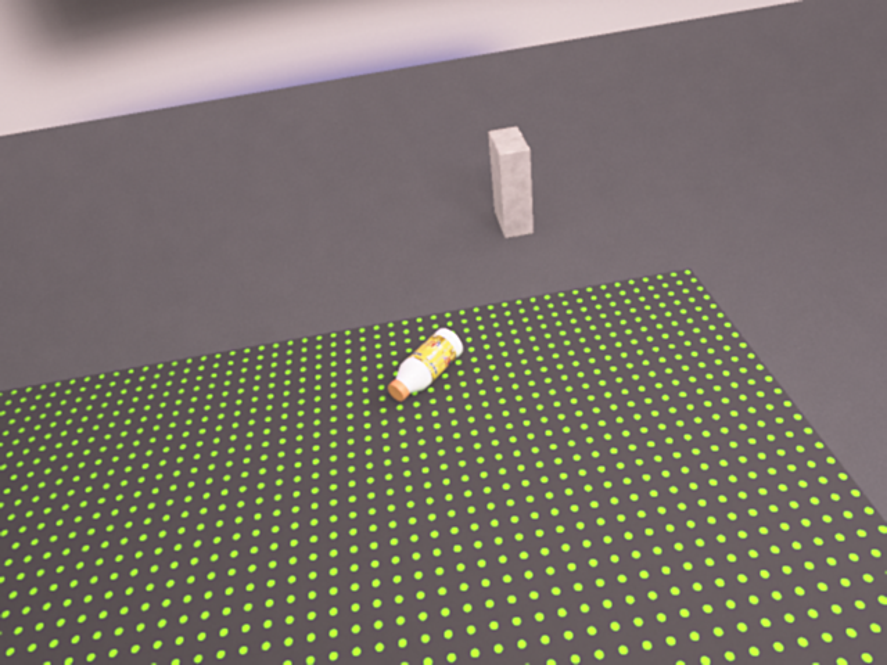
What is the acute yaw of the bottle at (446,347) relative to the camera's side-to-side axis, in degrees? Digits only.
52
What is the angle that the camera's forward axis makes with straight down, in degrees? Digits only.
51
